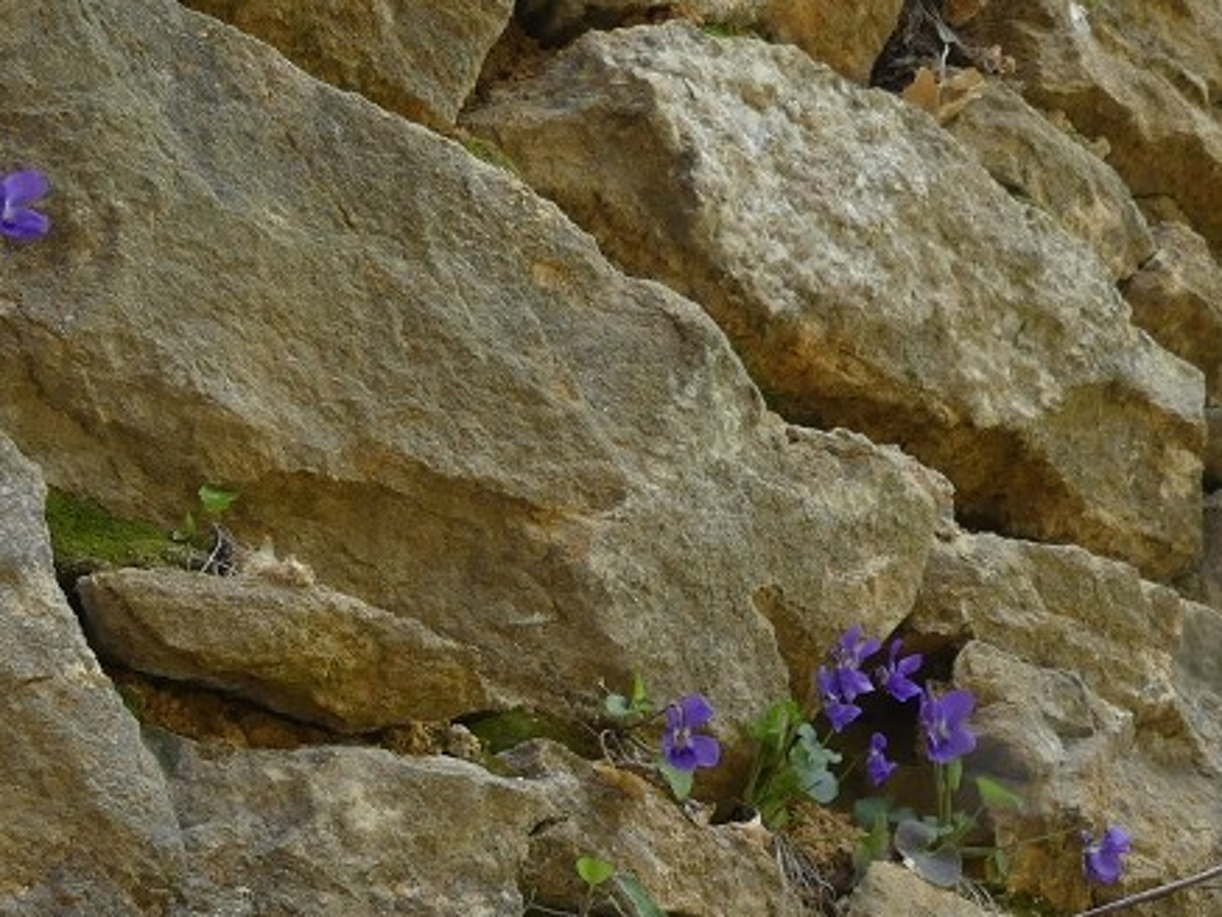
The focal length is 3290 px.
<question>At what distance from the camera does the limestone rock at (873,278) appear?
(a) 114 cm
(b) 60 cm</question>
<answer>a</answer>
